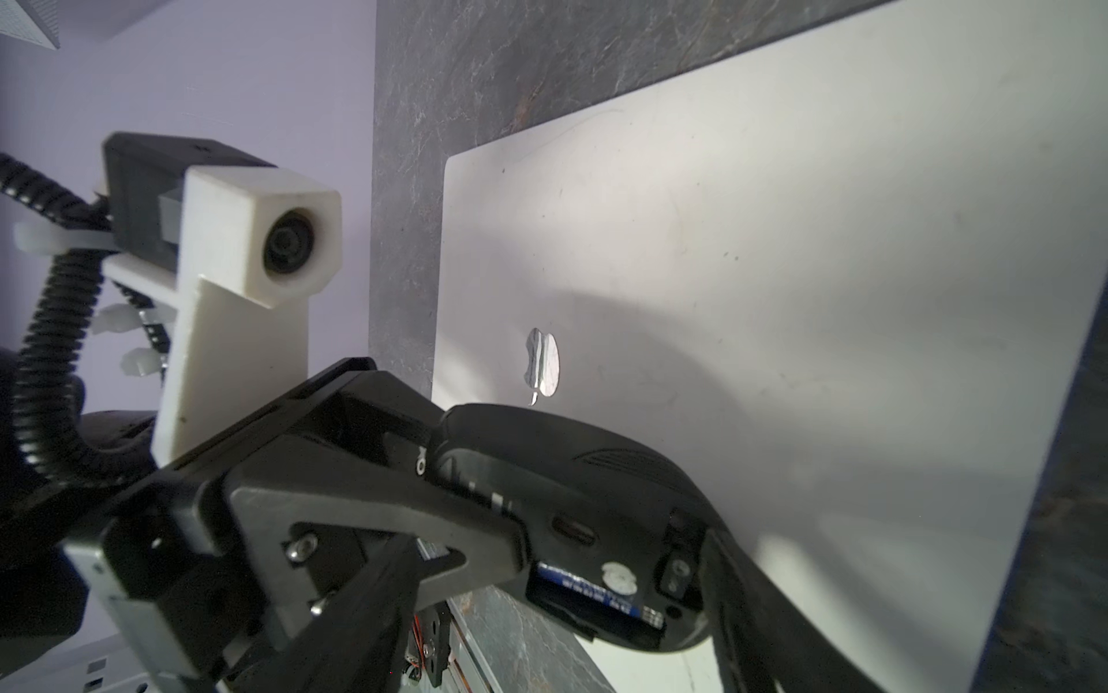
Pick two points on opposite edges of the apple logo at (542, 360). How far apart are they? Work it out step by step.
Real size ≈ 2.9 cm
Edges: (540, 395), (544, 332)
Size in the image = sqrt((544 - 540)^2 + (395 - 332)^2) = 63 px
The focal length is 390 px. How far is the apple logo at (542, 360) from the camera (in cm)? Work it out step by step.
Distance from the camera = focal length * real size / size in the image = 390 * 2.9 / 63 = 18.0 cm
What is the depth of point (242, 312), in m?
0.109
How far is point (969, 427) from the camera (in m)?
0.079
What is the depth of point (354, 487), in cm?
10.5
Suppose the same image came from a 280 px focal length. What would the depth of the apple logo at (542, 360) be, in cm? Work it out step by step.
Distance from the camera = focal length * real size / size in the image = 280 * 2.9 / 63 = 12.9 cm
